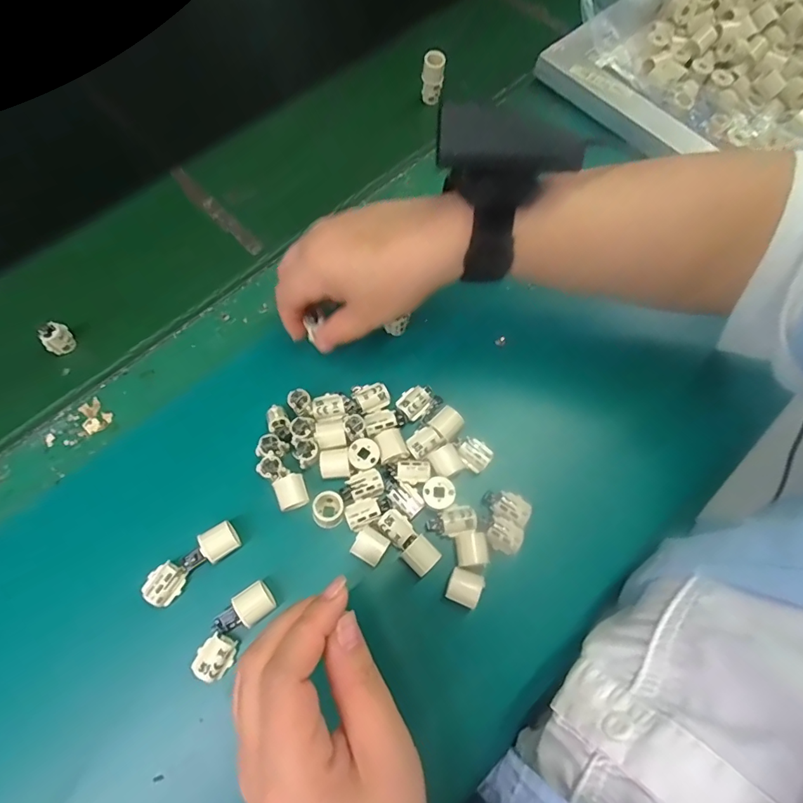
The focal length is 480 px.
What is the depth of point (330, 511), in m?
0.29
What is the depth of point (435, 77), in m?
0.44
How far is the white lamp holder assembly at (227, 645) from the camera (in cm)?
27.5
